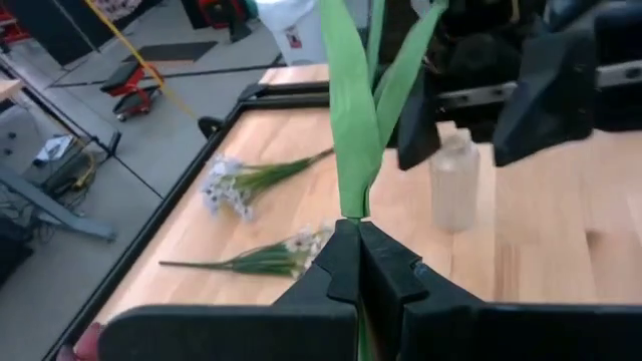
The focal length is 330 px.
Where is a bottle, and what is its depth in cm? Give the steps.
Pixel: (455, 186)
Edge pixels: (430, 181), (477, 181)
Size in pixels = 477 - 430 = 47 px
True size: about 5.1 cm
Distance = focal length * true size / size in pixels = 330 * 5.1 / 47 = 35.8 cm
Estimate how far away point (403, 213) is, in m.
0.461
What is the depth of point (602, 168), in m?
0.420
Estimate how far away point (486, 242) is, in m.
0.399
